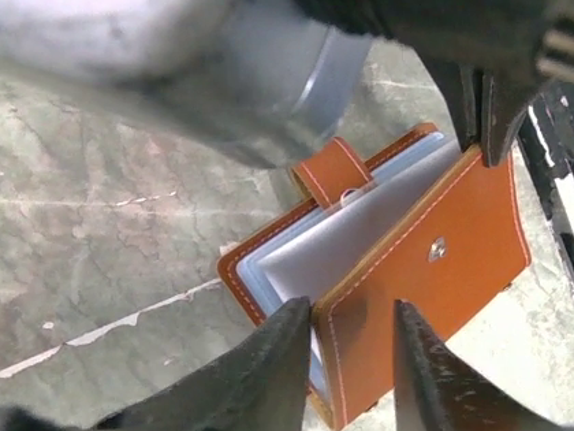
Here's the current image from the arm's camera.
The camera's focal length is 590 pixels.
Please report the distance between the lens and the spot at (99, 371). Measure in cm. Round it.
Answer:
21 centimetres
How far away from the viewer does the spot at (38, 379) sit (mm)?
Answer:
202 millimetres
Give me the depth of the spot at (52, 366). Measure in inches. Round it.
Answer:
8 inches
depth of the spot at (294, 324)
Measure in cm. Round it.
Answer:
12 centimetres
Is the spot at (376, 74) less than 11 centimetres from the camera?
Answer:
No
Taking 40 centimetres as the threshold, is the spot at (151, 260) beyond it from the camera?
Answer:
No
